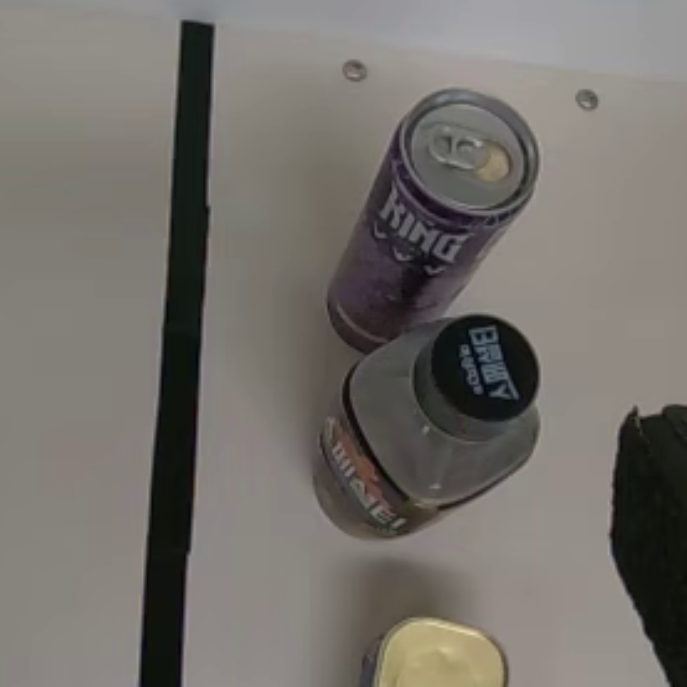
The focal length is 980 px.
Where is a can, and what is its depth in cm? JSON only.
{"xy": [457, 177], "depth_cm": 36.3}
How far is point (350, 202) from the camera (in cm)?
52.3
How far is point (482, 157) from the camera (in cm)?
36.8
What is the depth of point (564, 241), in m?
0.542
